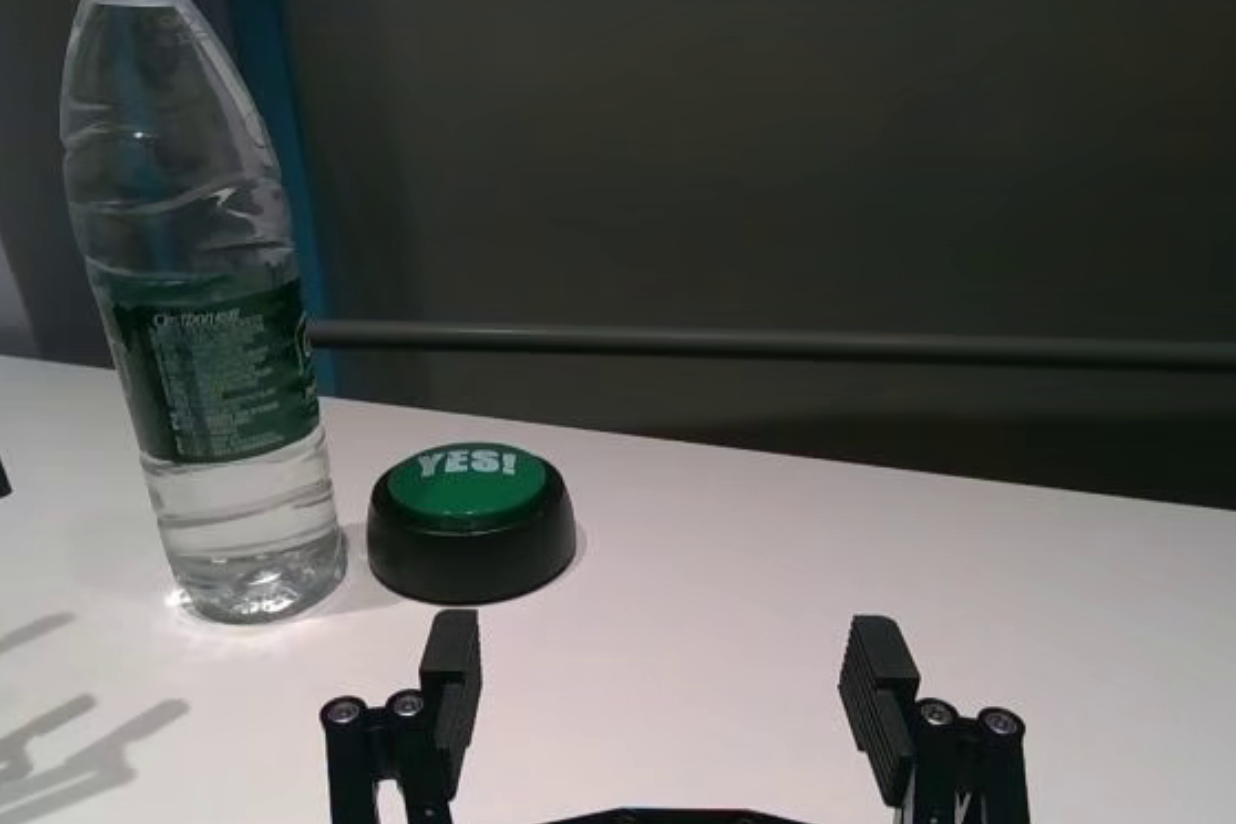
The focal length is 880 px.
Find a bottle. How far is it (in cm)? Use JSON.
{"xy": [180, 211], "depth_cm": 24.3}
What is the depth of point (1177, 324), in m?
0.826
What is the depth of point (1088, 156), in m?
0.766
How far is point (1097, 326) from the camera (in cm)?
84.0
